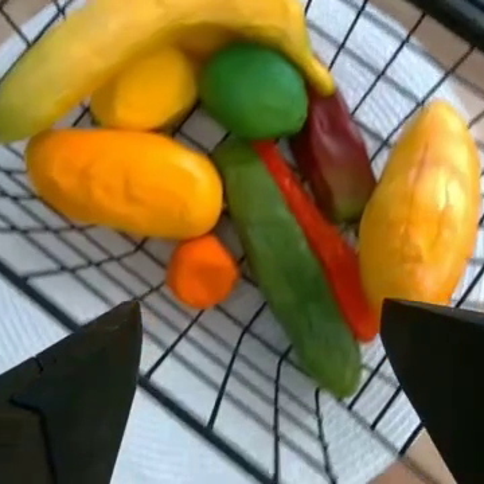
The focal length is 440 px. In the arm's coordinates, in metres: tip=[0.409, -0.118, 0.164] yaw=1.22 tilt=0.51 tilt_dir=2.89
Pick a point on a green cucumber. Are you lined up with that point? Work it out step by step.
Green cucumber: pixel (287, 269)
Where the gripper would land: (257, 310)
Error right in the image ≈ 0.015 m
Error up in the image ≈ 0.023 m
Image right, in the arm's axes = (cos(yaw), sin(yaw)) = (cos(1.22), sin(1.22)) = (0.344, 0.939)
Image up, in the arm's axes = (-sin(yaw), cos(yaw)) = (-0.939, 0.344)
Move = error right × image right + error up × image up = 0.015 × (0.344, 0.939) + 0.023 × (-0.939, 0.344) = (-0.016, 0.022) m
Goal = tip + move = (0.409, -0.118) + (-0.016, 0.022) = (0.393, -0.096) m
Distance to move = √((-0.016)² + 0.022²) = 0.027 m
Lined up (within 0.02 m)? 0.027 ≥ 0.02, so no
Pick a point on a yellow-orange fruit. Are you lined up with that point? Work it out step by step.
Yellow-orange fruit: pixel (125, 182)
Where the gripper would land: (257, 310)
Error right in the image ≈ -0.070 m
Error up in the image ≈ 0.067 m
Image right, in the arm's axes = (cos(yaw), sin(yaw)) = (cos(1.22), sin(1.22)) = (0.344, 0.939)
Image up, in the arm's axes = (-sin(yaw), cos(yaw)) = (-0.939, 0.344)
Move = error right × image right + error up × image up = -0.070 × (0.344, 0.939) + 0.067 × (-0.939, 0.344) = (-0.087, -0.043) m
Goal = tip + move = (0.409, -0.118) + (-0.087, -0.043) = (0.322, -0.161) m
Distance to move = √((-0.087)² + (-0.043)²) = 0.097 m
Lined up (within 0.02 m)? 0.097 ≥ 0.02, so no
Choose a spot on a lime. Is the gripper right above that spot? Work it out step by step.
Lime: pixel (253, 89)
Where the gripper would land: (257, 310)
Error right in the image ≈ -0.002 m
Error up in the image ≈ 0.117 m
Image right, in the arm's axes = (cos(yaw), sin(yaw)) = (cos(1.22), sin(1.22)) = (0.344, 0.939)
Image up, in the arm's axes = (-sin(yaw), cos(yaw)) = (-0.939, 0.344)
Move = error right × image right + error up × image up = -0.002 × (0.344, 0.939) + 0.117 × (-0.939, 0.344) = (-0.111, 0.038) m
Goal = tip + move = (0.409, -0.118) + (-0.111, 0.038) = (0.298, -0.080) m
Distance to move = √((-0.111)² + 0.038²) = 0.117 m
Lined up (within 0.02 m)? 0.117 ≥ 0.02, so no
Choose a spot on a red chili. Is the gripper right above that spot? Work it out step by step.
Red chili: pixel (324, 242)
Where the gripper would land: (257, 310)
Error right in the image ≈ 0.038 m
Error up in the image ≈ 0.038 m
Image right, in the arm's axes = (cos(yaw), sin(yaw)) = (cos(1.22), sin(1.22)) = (0.344, 0.939)
Image up, in the arm's axes = (-sin(yaw), cos(yaw)) = (-0.939, 0.344)
Move = error right × image right + error up × image up = 0.038 × (0.344, 0.939) + 0.038 × (-0.939, 0.344) = (-0.023, 0.049) m
Goal = tip + move = (0.409, -0.118) + (-0.023, 0.049) = (0.386, -0.069) m
Distance to move = √((-0.023)² + 0.049²) = 0.054 m
Lined up (within 0.02 m)? 0.054 ≥ 0.02, so no
